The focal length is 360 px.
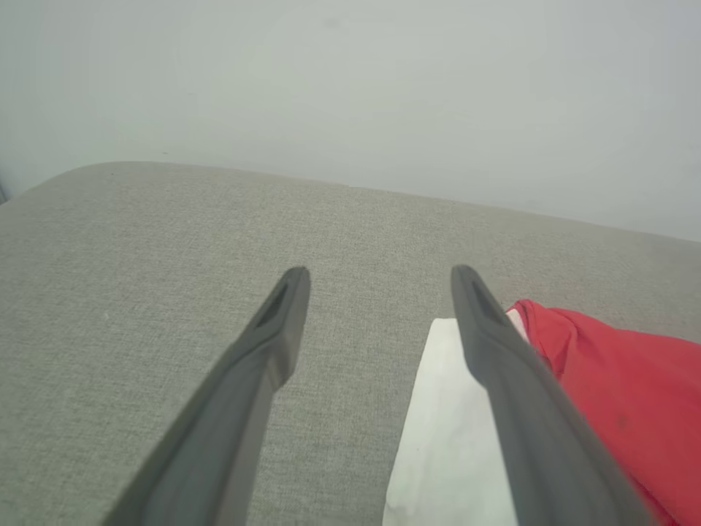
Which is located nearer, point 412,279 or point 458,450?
point 458,450

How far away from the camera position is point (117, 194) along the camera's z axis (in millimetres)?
380

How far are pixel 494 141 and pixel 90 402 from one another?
570 mm

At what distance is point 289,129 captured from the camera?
0.576 metres

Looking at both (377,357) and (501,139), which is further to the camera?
(501,139)

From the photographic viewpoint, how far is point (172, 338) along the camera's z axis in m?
0.235

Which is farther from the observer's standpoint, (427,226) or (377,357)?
(427,226)

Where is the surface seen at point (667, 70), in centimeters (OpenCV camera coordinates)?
(46.2, -28.4, 44.9)

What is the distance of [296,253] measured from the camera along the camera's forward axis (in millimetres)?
310

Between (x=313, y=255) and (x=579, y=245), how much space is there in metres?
0.293

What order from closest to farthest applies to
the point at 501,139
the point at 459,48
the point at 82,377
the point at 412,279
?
the point at 82,377
the point at 412,279
the point at 459,48
the point at 501,139

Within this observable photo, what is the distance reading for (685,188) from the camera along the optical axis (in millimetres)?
545

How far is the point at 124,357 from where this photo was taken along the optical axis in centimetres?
22.3

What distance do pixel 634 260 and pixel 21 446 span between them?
1.669 ft

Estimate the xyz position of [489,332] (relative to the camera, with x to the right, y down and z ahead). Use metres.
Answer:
(0.031, 0.015, 0.077)

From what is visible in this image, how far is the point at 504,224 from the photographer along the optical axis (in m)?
0.393

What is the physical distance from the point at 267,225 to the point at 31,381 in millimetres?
195

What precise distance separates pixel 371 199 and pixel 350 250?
12.8cm

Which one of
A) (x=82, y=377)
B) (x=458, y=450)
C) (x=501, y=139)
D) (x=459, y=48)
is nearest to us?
(x=458, y=450)

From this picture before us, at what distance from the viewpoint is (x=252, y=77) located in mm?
537

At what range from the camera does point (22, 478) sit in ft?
0.567

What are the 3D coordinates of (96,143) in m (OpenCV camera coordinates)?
(-0.426, -0.202, 0.632)

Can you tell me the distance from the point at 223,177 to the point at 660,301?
1.579 feet
